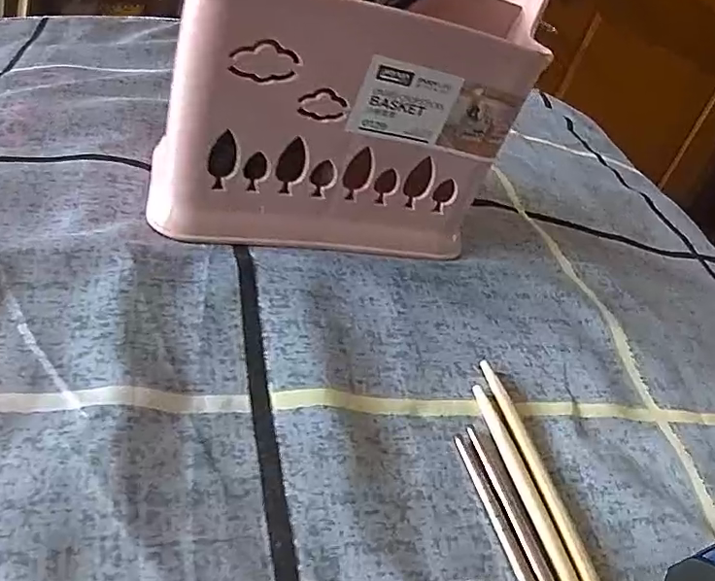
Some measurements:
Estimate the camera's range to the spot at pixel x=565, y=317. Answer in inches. 11 in.
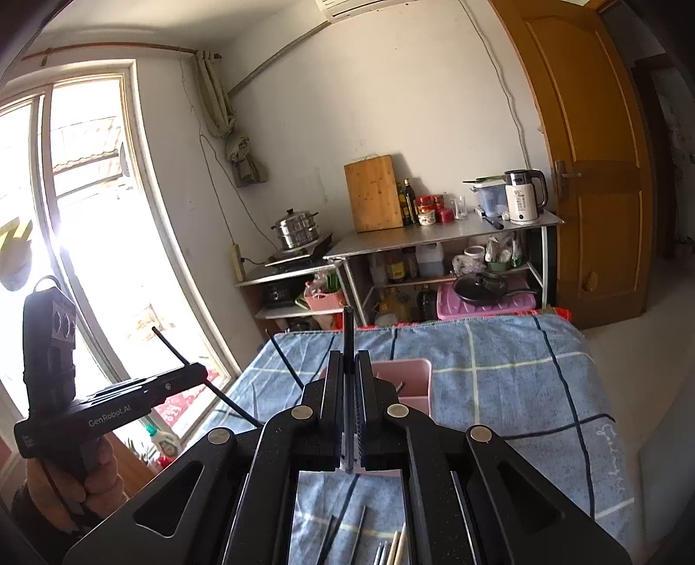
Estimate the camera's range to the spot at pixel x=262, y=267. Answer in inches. 66 in.
